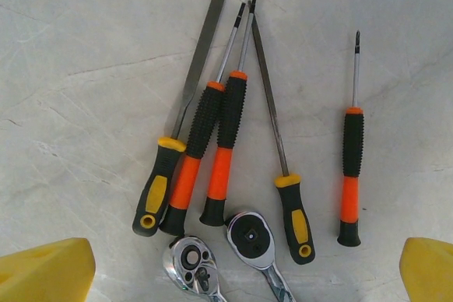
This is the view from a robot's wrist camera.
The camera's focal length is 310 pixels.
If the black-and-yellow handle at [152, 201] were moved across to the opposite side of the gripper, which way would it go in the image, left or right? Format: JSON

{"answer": "right"}

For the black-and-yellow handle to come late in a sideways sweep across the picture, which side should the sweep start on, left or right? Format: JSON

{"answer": "right"}

